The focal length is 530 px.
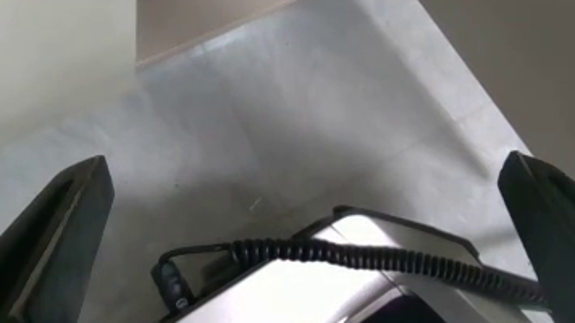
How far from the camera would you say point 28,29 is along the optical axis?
13.43 inches

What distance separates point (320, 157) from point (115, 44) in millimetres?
370

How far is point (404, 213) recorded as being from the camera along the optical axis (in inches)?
30.67

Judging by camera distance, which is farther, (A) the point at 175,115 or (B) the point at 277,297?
(A) the point at 175,115

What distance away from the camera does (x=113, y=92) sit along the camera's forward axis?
595 mm

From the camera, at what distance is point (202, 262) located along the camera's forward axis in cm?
49.1

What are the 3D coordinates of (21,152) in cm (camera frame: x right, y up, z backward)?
(-32.6, 1.1, -63.8)

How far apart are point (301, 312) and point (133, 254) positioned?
0.28 metres

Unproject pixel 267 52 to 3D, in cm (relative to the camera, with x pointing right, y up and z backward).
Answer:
(-2.9, 15.3, -76.1)

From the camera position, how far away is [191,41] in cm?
61.6

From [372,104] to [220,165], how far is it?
9.76 inches

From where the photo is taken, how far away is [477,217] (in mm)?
809

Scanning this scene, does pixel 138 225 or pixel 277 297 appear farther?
pixel 138 225

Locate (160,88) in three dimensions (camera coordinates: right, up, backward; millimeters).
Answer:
(-169, 97, -705)

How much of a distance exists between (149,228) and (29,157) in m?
0.17

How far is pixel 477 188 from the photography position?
816mm

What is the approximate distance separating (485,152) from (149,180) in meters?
0.51

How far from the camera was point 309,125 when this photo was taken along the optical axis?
0.76 metres

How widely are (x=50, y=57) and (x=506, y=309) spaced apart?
1.646 ft

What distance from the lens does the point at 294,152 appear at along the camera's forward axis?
29.45 inches

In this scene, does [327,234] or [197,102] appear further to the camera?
[197,102]
